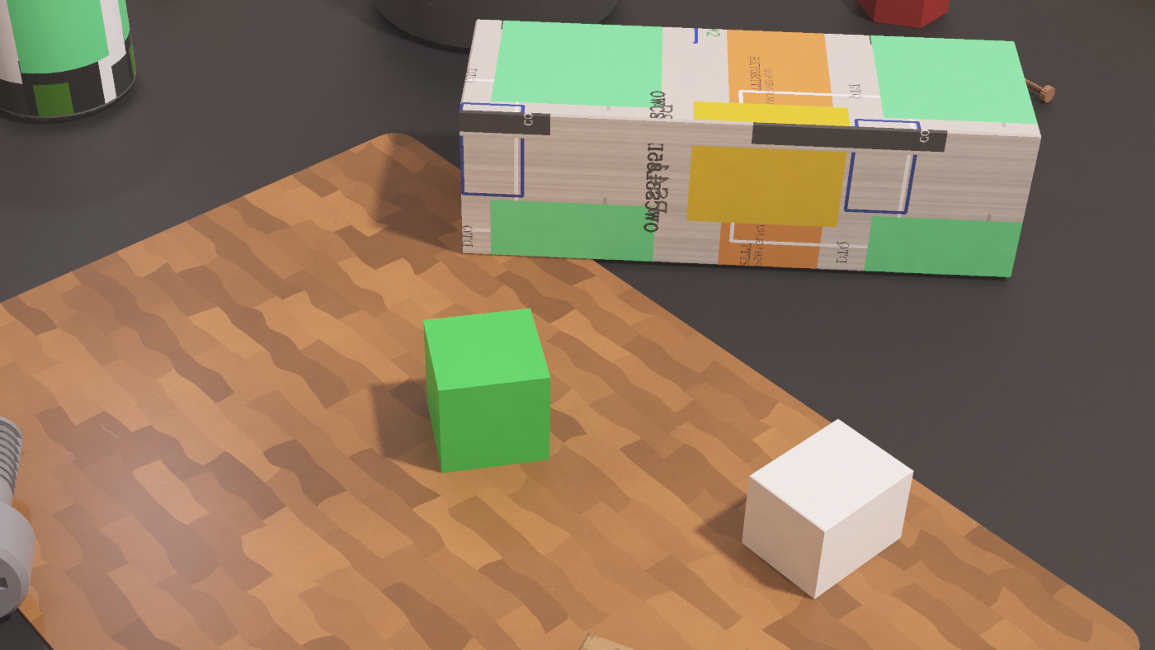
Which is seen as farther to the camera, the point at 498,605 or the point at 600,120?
the point at 600,120

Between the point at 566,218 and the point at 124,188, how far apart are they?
188 mm

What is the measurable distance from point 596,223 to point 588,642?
0.839ft

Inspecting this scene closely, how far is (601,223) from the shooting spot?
680 millimetres

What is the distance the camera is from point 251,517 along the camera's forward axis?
0.579 meters

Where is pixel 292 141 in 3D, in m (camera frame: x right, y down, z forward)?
(-0.122, -0.079, 0.755)

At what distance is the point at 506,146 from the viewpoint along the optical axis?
0.660 m

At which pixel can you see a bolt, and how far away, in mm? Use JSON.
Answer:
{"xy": [1044, 91], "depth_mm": 788}

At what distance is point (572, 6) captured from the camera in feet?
2.661

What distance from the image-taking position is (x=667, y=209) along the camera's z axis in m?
0.674

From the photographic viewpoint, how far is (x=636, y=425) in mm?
618

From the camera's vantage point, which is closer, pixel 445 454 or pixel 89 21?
pixel 445 454

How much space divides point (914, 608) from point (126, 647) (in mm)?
243

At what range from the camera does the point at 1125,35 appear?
840 mm

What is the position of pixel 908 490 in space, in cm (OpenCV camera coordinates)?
(10.6, 5.3, 56.3)

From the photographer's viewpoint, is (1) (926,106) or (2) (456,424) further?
(1) (926,106)

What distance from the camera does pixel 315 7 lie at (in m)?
0.846

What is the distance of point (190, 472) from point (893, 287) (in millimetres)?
276

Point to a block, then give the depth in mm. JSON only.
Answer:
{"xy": [826, 507], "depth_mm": 544}
